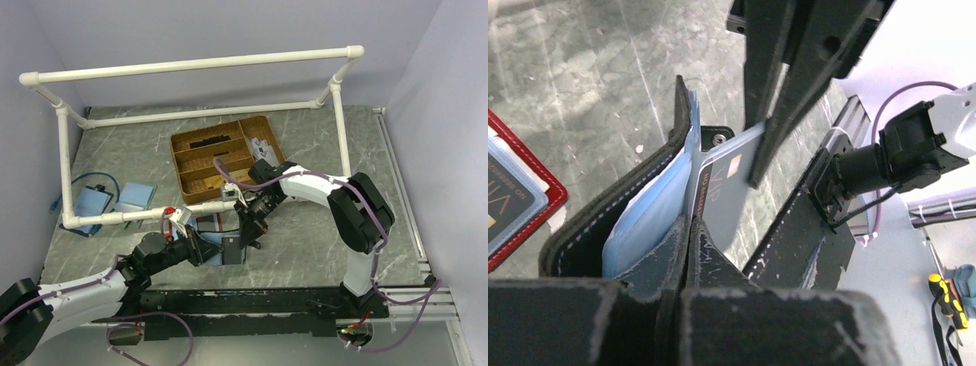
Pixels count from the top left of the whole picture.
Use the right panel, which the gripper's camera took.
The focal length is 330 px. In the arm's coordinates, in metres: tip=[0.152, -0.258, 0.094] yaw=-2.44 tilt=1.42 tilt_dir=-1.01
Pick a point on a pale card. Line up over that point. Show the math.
Pale card: at (723, 194)
Where the gripper would land: (604, 256)
Offset right in the picture ≈ 0.015 m
Offset up in the picture ≈ 0.018 m
Picture right, in the arm's axes = (cos(yaw), sin(yaw)) = (cos(-2.44), sin(-2.44)) = (-0.764, -0.645)
Picture up, in the arm's axes = (-sin(yaw), cos(yaw)) = (0.645, -0.764)
Move = offset right × picture right + offset up × picture up = 0.015 × (-0.764, -0.645) + 0.018 × (0.645, -0.764) = (0.000, -0.023) m
Goal = tip + move = (0.152, -0.258) + (0.000, -0.023) = (0.152, -0.281) m
Length of the move = √(0.000² + (-0.023)²) = 0.023 m
Lined up to begin with (within 0.02 m)? 0.023 ≥ 0.02, so no
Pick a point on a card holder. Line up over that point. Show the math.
Card holder: at (598, 210)
Where the gripper would land: (604, 256)
Offset right in the picture ≈ -0.053 m
Offset up in the picture ≈ -0.014 m (measured in the arm's xy plane; from this camera angle, the point appears above the landing spot)
Picture right, in the arm's axes = (cos(yaw), sin(yaw)) = (cos(-2.44), sin(-2.44)) = (-0.764, -0.645)
Picture up, in the arm's axes = (-sin(yaw), cos(yaw)) = (0.645, -0.764)
Move = offset right × picture right + offset up × picture up = -0.053 × (-0.764, -0.645) + (-0.014) × (0.645, -0.764) = (0.031, 0.045) m
Goal = tip + move = (0.152, -0.258) + (0.031, 0.045) = (0.183, -0.213) m
Length of the move = √(0.031² + 0.045²) = 0.055 m
Lined up to begin with (within 0.02 m)? 0.055 ≥ 0.02, so no
